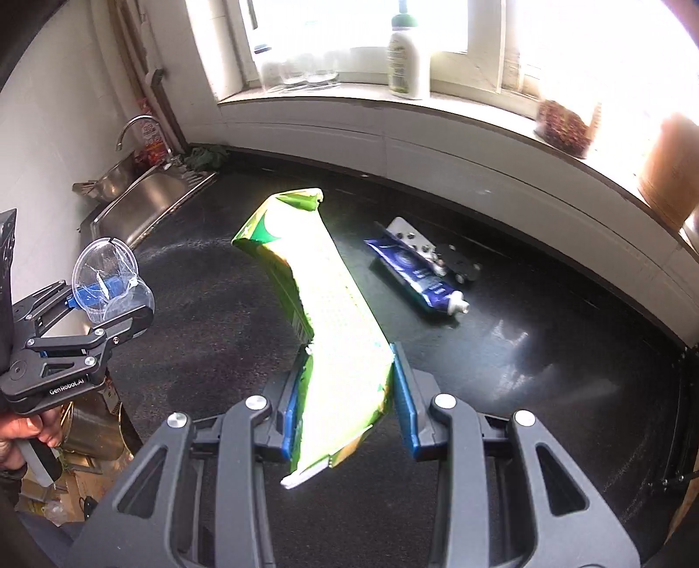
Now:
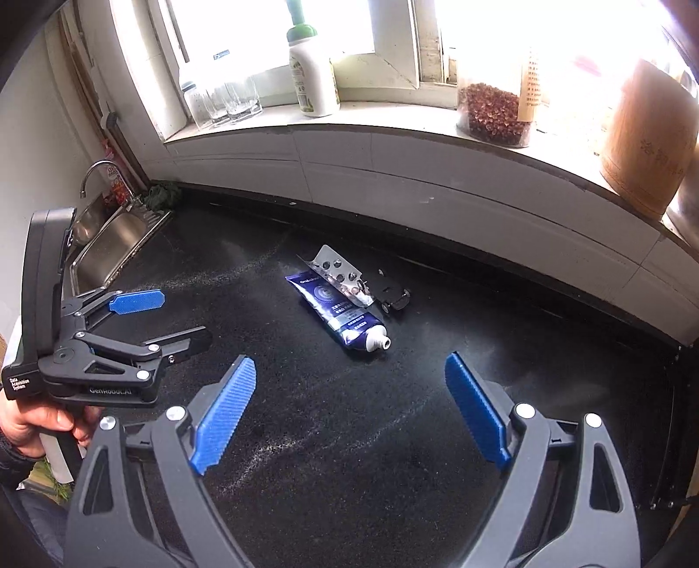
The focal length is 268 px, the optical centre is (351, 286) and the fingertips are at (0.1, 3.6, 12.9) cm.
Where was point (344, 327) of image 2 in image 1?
[427, 291]
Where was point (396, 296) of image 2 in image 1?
[468, 269]
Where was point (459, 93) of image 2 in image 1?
[539, 105]
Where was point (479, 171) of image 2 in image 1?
[549, 171]
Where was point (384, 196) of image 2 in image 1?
[461, 180]
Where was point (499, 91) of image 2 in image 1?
[568, 110]
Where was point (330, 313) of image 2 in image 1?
[412, 277]
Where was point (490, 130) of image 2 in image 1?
[564, 140]
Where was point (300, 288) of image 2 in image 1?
[380, 252]
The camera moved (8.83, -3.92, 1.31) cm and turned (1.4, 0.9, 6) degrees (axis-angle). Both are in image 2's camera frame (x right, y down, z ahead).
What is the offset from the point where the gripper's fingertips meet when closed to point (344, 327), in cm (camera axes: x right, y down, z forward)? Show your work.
In image 1: (427, 291)
Lens distortion: small
Without the rotation = (427, 291) rotated by (-1.4, -0.9, -6) degrees = (423, 290)
Shift in x = 423 - 344 = 79 px
Pixels from centre = 423 - 351 = 72 px
Depth = (focal length · move right - pixels from centre · move ahead) / shift = (268 · 8.83 - 72 · 1.31) / 79 = (2366.44 - 94.32) / 79 = 2272.12 / 79 = 28.8 cm
Right of the camera = (x - centre x) · depth / focal length = (344 - 351) · 28.8 / 268 = -0.8 cm
Down from the camera = (y - centre y) · depth / focal length = (327 - 286) · 28.8 / 268 = 4.4 cm
Offset = (right, down, depth) - fingertips = (-0.8, 4.4, 28.8) - (0.1, 3.6, 12.9) = (-0.9, 0.8, 15.9) cm
Between the fingers? no
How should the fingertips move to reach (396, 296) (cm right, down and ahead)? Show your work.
In image 1: (468, 269)
Lens distortion: too large to triangulate
Depth by eye ≈ 30.6 cm
Right of the camera = (x - centre x) · depth / focal length = (396 - 351) · 30.6 / 268 = 5.1 cm
Down from the camera = (y - centre y) · depth / focal length = (296 - 286) · 30.6 / 268 = 1.1 cm
Offset = (right, down, depth) - fingertips = (5.1, 1.1, 30.6) - (0.1, 3.6, 12.9) = (5.0, -2.5, 17.7) cm
Between the fingers? no
